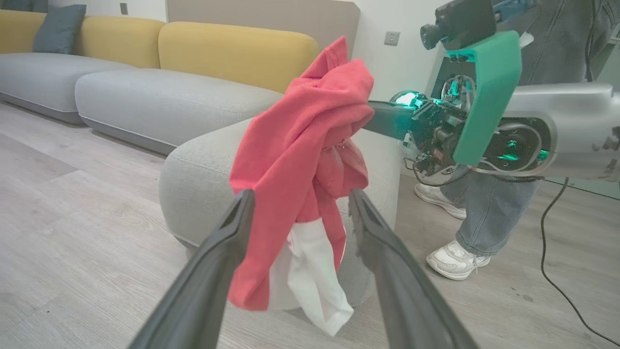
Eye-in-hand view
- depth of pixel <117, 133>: 1.30 m
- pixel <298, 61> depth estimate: 1.43 m
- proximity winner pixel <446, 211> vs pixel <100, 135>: pixel <446, 211>
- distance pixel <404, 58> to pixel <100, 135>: 1.99 m
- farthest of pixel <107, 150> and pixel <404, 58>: pixel <404, 58>
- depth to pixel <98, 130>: 1.39 m
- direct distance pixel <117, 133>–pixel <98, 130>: 0.22 m
